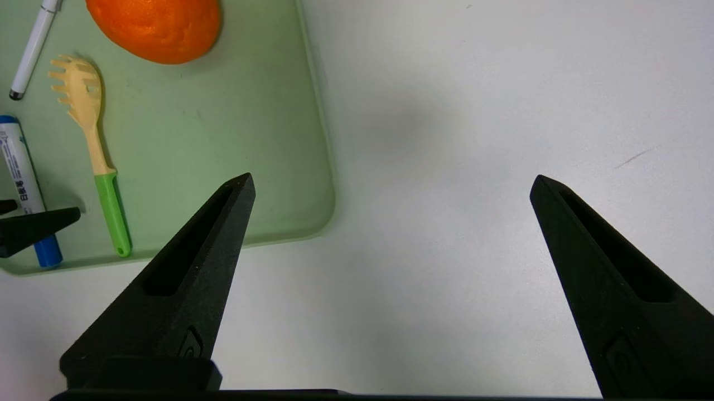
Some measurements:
Depth reading at the white tabletop at column 435, row 312? In cm, please.
The camera is 28.7 centimetres from the white tabletop at column 435, row 312.
Distance of the point at column 5, row 279 from the lens? In cm, please.
Approximately 38.8 centimetres.
Which is closer to the camera if you compare the point at column 332, row 66 and the point at column 51, row 165?
The point at column 332, row 66 is closer to the camera.
